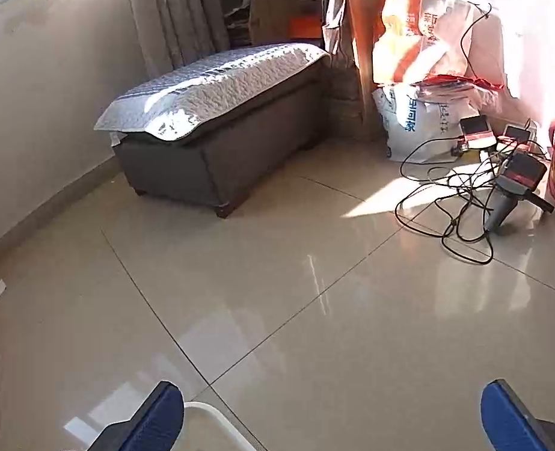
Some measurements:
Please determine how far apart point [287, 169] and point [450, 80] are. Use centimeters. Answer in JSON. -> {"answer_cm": 57.5}
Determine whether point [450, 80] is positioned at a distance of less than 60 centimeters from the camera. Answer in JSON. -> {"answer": false}
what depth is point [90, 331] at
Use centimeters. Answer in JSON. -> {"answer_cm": 83.3}
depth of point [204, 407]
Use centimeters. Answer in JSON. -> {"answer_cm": 30.2}
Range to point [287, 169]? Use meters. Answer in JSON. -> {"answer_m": 1.199}
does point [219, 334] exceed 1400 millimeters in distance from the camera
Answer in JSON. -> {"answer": false}
